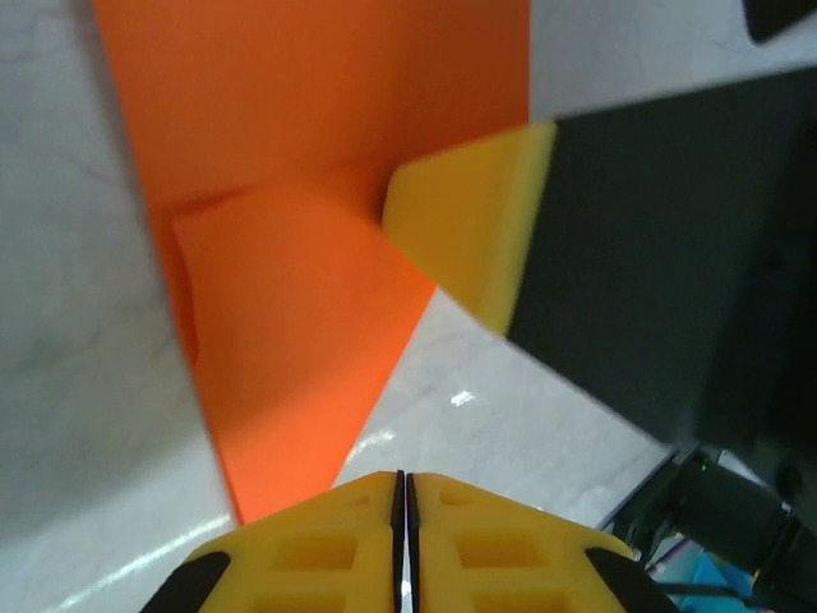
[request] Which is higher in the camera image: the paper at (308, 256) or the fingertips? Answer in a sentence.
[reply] The paper at (308, 256) is higher in the camera image.
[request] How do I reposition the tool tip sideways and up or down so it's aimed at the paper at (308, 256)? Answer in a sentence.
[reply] Getting the TCP in line with the paper takes 2cm to the left and 4cm up.
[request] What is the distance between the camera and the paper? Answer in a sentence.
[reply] From the lens, the paper is about 10cm away.
